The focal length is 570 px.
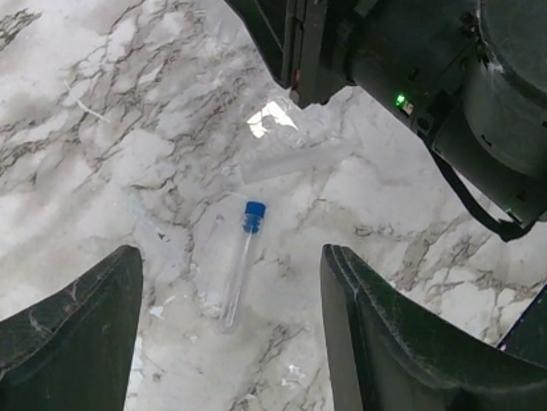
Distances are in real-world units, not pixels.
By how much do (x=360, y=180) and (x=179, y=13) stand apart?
175mm

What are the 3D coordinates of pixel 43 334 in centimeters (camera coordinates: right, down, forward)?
(-3.5, 2.0, 8.7)

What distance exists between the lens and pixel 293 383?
36.3cm

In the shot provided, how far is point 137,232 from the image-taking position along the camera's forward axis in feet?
1.17

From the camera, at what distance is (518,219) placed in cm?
21.5

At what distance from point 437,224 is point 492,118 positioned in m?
0.26

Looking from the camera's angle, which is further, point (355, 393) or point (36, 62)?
point (36, 62)

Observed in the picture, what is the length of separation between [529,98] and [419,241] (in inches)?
11.05

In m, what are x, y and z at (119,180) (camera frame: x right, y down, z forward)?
(-0.098, -0.016, 0.362)

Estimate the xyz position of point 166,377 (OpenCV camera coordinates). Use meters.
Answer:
(-0.064, 0.102, 0.343)

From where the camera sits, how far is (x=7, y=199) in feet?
1.12

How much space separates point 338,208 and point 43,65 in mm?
218

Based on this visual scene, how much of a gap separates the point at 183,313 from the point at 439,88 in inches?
8.43

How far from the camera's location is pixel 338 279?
12.2cm

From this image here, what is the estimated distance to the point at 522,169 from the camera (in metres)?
0.18

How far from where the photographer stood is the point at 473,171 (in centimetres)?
21.8

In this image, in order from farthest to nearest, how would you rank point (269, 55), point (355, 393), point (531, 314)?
point (531, 314)
point (269, 55)
point (355, 393)

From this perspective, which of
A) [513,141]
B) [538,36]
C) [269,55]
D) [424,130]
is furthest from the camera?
[269,55]

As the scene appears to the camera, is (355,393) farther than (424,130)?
No

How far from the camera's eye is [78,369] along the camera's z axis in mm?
94

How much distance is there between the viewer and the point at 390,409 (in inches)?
3.11

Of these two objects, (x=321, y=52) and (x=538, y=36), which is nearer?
(x=538, y=36)

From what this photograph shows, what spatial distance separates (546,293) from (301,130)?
0.22m
